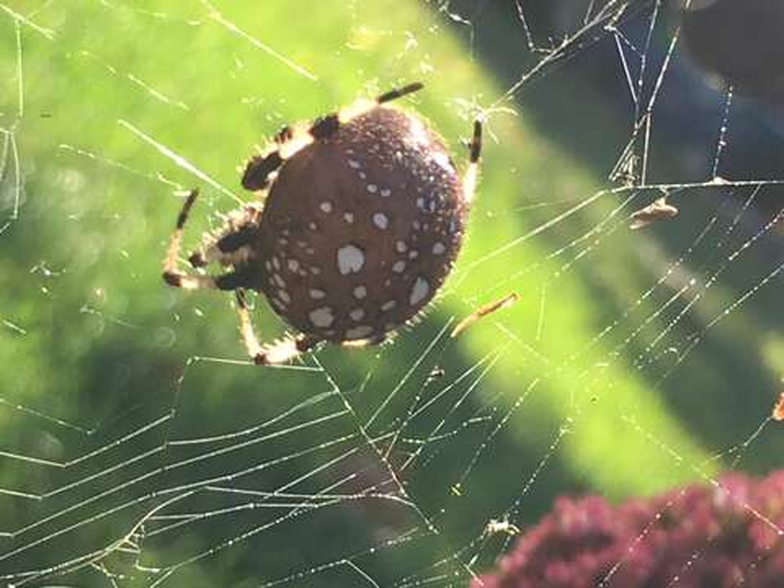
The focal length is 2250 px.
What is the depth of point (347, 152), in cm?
14.3
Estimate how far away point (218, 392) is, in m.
0.21
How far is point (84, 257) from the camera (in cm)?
20.4
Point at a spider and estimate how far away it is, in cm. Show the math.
Location: (340, 227)
Endpoints: (177, 286), (481, 133)
Apparent size = sqrt((481 - 177)**2 + (286 - 133)**2) = 340 px
Physical size ~ 2.2 cm
Distance = focal length * physical size / apparent size = 2250 * 2.2 / 340 = 14.6 cm
